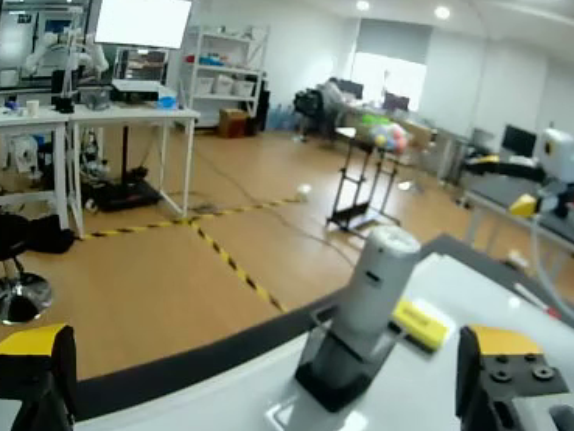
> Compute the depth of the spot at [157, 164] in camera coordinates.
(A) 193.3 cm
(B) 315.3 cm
(B) 315.3 cm
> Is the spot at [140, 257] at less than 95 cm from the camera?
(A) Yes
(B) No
(B) No
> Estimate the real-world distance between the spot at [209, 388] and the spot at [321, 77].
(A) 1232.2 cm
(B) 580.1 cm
(B) 580.1 cm
